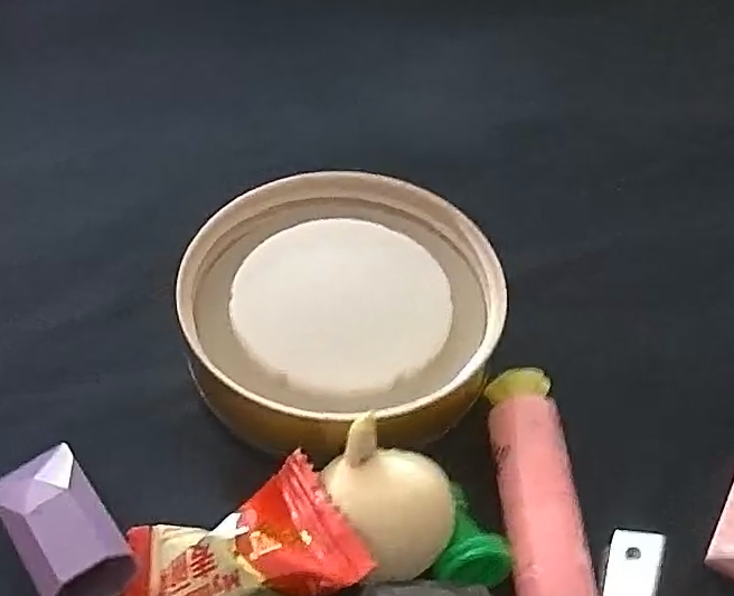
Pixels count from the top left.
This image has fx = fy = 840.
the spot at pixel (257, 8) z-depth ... 12.1 in
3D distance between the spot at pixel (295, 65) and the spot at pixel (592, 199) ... 4.4 in
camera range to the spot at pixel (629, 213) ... 9.9 in
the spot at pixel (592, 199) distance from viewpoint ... 10.0 in
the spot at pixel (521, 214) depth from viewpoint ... 9.8 in
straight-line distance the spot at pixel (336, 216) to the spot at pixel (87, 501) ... 3.7 in
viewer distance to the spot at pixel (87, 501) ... 6.6 in
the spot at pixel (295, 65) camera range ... 11.4 in
